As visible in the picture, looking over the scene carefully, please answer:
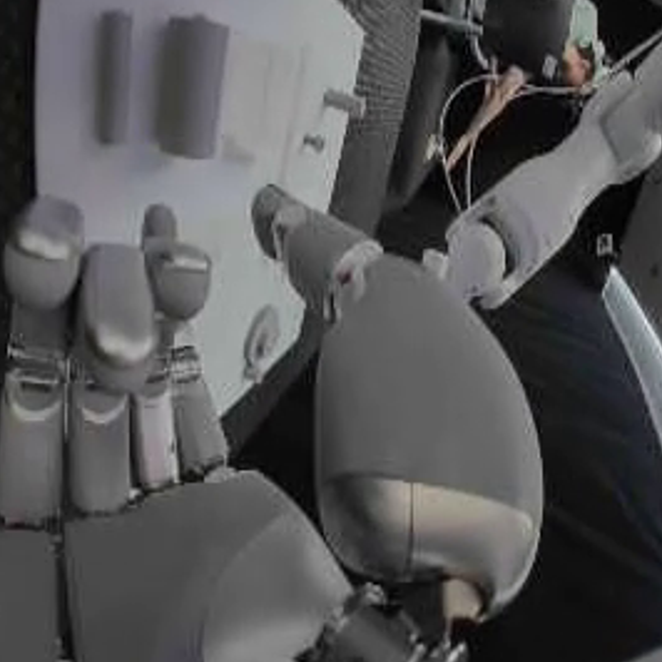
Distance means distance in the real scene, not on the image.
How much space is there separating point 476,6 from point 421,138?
522 mm

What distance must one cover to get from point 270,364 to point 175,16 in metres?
0.384

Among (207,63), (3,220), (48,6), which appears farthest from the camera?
(207,63)

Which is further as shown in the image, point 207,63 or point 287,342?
point 287,342

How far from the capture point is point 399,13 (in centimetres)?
47.8

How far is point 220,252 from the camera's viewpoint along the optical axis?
0.839ft

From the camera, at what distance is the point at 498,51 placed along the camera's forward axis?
1.021m

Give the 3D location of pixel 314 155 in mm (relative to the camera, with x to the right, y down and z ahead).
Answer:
(-13, -154, 349)

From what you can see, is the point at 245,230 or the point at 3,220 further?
the point at 245,230

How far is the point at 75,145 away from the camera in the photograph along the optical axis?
110 millimetres

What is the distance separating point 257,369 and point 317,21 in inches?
12.16

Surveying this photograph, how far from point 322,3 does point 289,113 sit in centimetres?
9.8

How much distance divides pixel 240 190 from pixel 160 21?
132mm

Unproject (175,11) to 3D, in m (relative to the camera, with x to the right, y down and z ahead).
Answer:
(-0.075, -0.138, 0.130)

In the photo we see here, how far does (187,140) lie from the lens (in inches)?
5.83

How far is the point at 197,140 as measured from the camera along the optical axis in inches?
5.93

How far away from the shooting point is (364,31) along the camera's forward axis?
0.371m

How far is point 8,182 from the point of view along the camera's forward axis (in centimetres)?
8.8

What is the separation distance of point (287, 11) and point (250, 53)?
0.189 ft

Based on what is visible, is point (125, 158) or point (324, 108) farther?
point (324, 108)

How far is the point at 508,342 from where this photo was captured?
5.637 feet

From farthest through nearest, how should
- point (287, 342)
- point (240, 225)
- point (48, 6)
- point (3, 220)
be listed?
point (287, 342) > point (240, 225) > point (3, 220) > point (48, 6)

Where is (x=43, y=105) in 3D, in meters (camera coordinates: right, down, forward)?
(-0.115, -0.075, 0.088)
